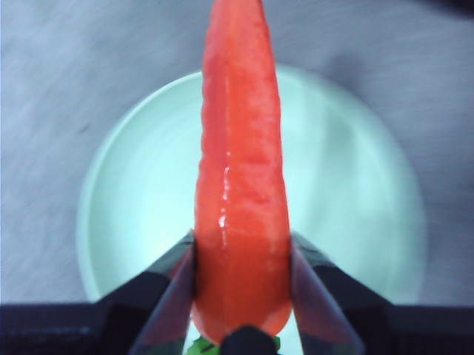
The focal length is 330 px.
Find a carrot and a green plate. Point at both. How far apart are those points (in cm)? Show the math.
Carrot: pixel (241, 228), depth ≈ 10.8 cm
Green plate: pixel (354, 203), depth ≈ 20.9 cm
Offset across the image ≈ 7.0 cm
Depth offset = 20.9 − 10.8 = 10.1 cm
Distance = √(offset across the image² + depth offset²) = √(7.0² + 10.1²) = 12.3 cm
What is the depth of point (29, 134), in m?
0.280
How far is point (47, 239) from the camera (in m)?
0.255
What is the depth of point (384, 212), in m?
0.205
